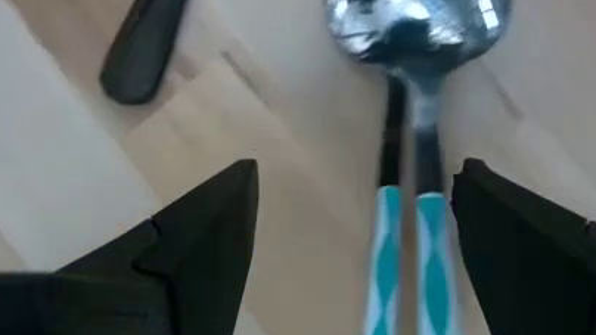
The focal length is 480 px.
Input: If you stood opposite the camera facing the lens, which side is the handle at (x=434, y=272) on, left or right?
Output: Left.
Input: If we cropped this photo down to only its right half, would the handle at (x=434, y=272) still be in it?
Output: Yes.
